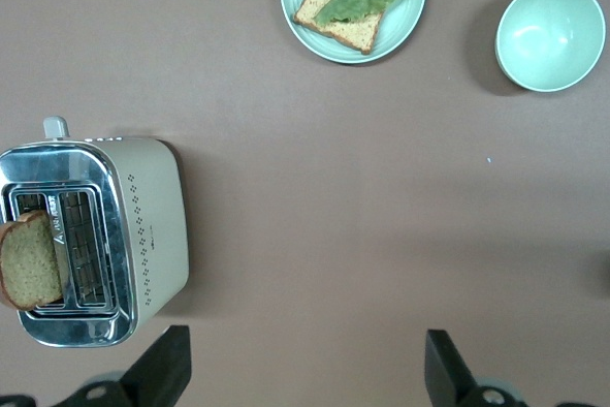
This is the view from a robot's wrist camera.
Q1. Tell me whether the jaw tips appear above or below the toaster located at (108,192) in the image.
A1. below

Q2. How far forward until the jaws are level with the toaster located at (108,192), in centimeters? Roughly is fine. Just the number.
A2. 29

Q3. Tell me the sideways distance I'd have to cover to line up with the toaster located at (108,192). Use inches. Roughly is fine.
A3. left 10

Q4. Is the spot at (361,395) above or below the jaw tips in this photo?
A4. below

